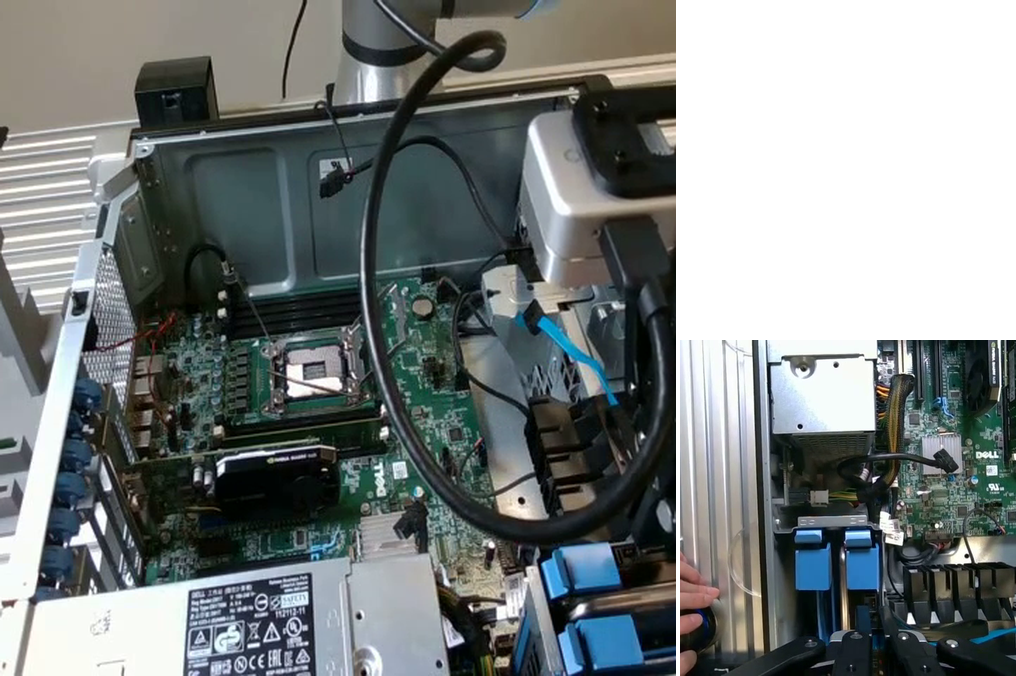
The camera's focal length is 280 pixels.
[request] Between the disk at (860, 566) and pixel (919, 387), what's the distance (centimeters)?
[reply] About 22.7cm.
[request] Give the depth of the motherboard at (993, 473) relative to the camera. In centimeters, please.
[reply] About 31.4cm.
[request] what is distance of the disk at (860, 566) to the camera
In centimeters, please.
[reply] About 17.7cm.
